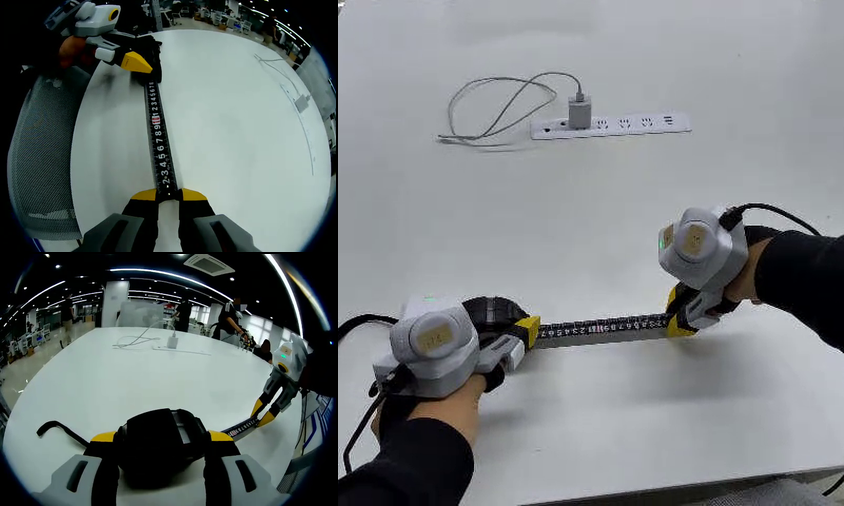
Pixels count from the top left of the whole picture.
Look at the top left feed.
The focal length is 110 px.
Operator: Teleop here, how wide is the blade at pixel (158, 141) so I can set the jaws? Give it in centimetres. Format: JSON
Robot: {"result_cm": 2.1}
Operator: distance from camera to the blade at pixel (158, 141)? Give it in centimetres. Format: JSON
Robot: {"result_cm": 12.2}
